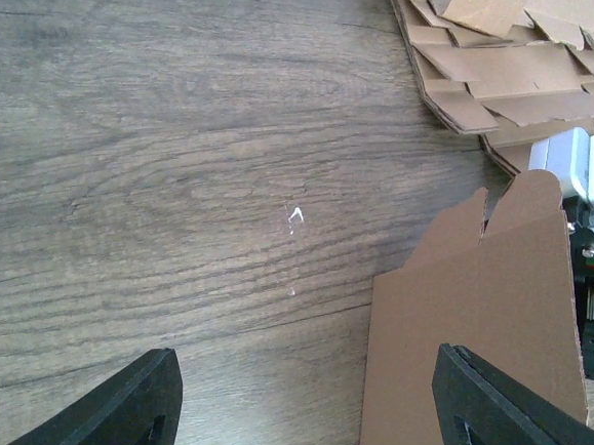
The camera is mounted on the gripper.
Question: Tell me how far into the scene the spot at pixel (134, 199) sits, measured from the camera. (in metres) Just the number.
Answer: 0.289

Question: which one closer to camera, the spot at pixel (95, 240) or the spot at pixel (372, 44)?
Answer: spot at pixel (95, 240)

Question: checking depth order, the spot at pixel (557, 251) or the spot at pixel (176, 306) nearer the camera?
Answer: spot at pixel (557, 251)

Question: Estimate the camera's range to the spot at pixel (272, 251). (in metres) Just the number.
Answer: 0.312

Question: Guess how far the spot at pixel (295, 427) is from the lens. (in metres) Just the number.
Answer: 0.286

Question: How far apart, point to point, are the spot at pixel (295, 427) and the spot at pixel (176, 306), in metres? Just the number.
Answer: 0.121

